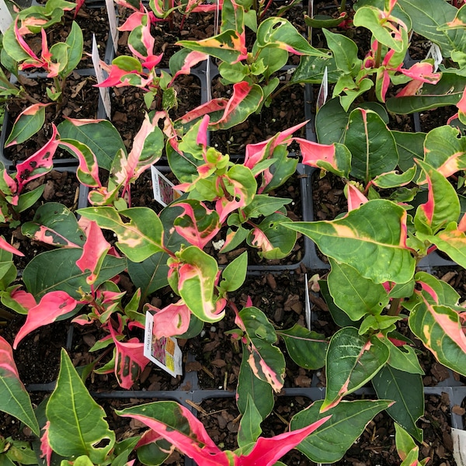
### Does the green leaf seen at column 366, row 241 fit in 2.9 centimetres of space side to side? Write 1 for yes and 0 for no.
0

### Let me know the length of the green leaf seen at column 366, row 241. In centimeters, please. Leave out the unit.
10.6

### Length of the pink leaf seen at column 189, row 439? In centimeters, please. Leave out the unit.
9.5

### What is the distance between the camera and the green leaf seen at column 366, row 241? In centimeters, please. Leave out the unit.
59.3

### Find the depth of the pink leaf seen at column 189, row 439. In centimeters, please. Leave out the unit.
62.1

